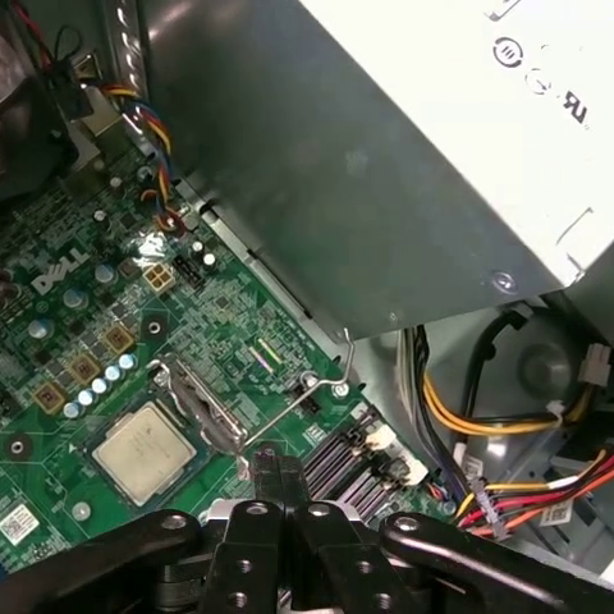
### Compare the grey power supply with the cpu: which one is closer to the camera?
the grey power supply

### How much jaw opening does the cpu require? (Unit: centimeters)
3.3cm

